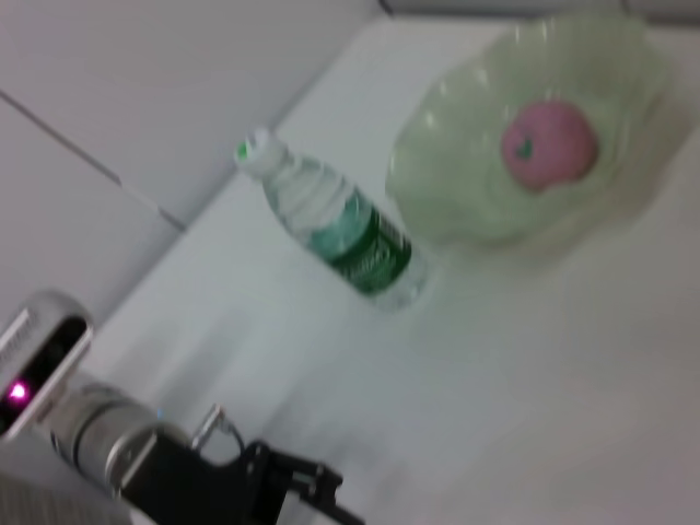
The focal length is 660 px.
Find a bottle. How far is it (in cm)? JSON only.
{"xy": [319, 207], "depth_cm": 45.5}
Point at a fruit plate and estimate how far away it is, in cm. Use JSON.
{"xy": [453, 188], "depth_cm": 54.8}
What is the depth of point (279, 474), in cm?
34.4
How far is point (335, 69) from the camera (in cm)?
86.7
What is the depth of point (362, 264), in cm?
48.5
